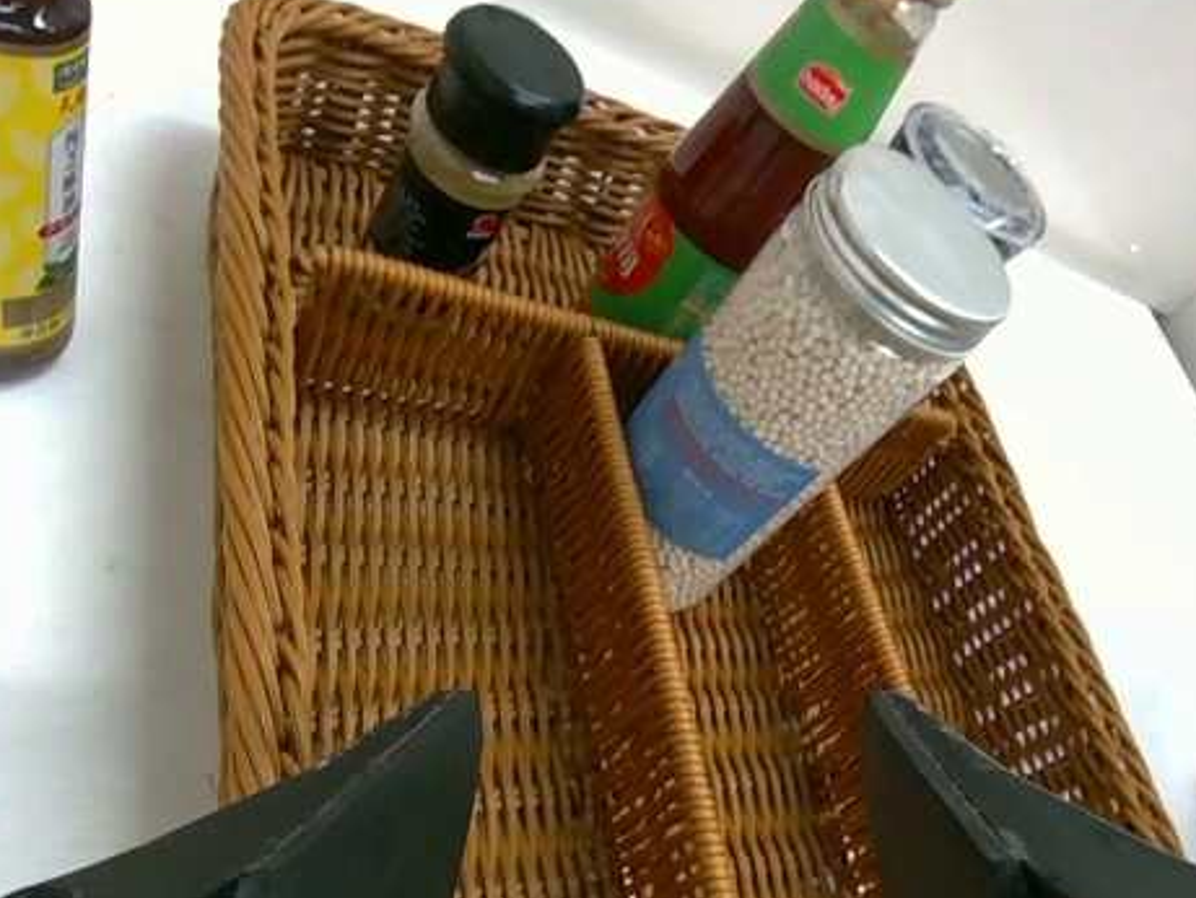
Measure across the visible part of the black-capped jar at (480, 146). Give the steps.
Actual span: about 3.8 cm
Edge pixels: (413, 118), (540, 171)
Apparent span = sqrt((540 - 413)^2 + (171 - 118)^2) = 138 px
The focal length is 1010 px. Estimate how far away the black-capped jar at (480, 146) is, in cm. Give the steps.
Distance = focal length * actual span / apparent span = 1010 * 3.8 / 138 = 27.8 cm
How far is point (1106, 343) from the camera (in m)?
0.721
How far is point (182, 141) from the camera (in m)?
0.348
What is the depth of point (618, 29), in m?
0.571
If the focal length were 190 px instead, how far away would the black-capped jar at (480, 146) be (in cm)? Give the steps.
Distance = focal length * actual span / apparent span = 190 * 3.8 / 138 = 5.2 cm
